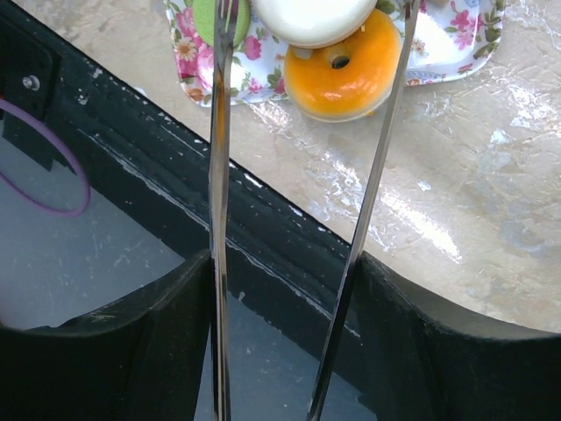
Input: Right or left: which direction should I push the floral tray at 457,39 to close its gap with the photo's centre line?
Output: left
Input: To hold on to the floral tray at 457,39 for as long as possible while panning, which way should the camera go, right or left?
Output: right
